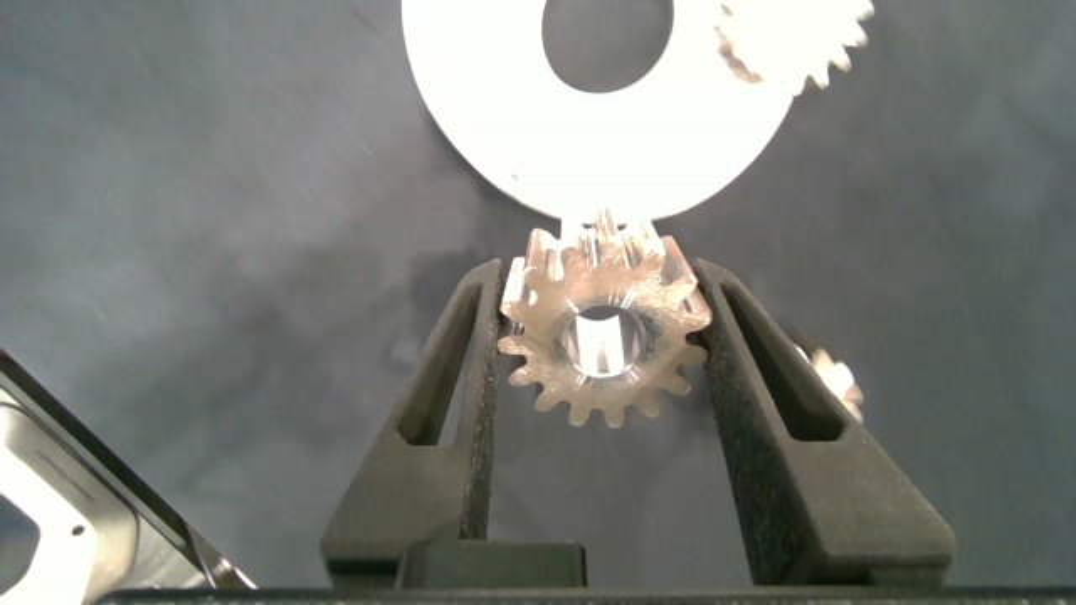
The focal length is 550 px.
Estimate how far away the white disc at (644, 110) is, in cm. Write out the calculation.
True span: about 13.0 cm
Edges: (429, 110), (785, 110)
Apparent span = 785 - 429 = 356 px
Depth = focal length * true span / apparent span = 550 * 13.0 / 356 = 20.1 cm
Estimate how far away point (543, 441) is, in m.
0.245
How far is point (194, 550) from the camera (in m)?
0.340
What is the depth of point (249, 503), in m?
0.258
